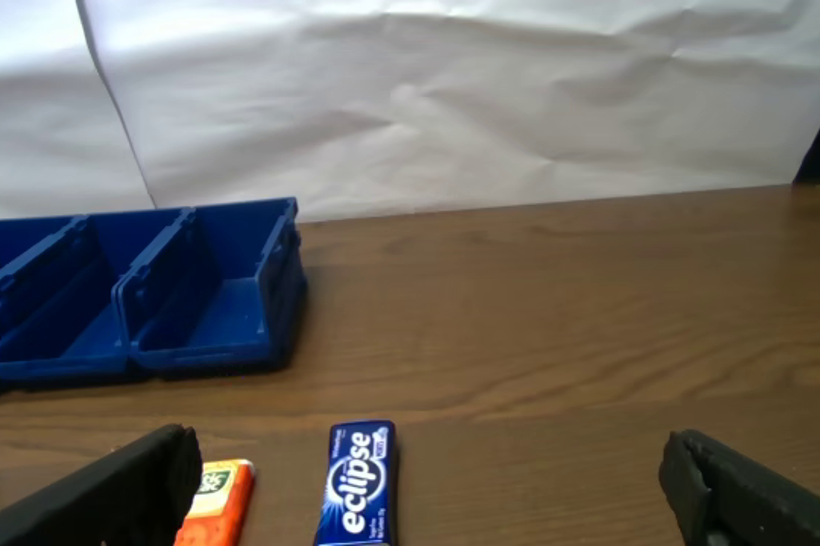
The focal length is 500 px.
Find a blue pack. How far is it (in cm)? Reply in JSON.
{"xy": [363, 463], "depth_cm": 26.2}
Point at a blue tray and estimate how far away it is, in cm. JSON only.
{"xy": [163, 288], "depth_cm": 38.5}
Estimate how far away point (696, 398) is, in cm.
33.1
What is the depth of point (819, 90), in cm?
58.4
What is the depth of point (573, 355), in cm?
37.6
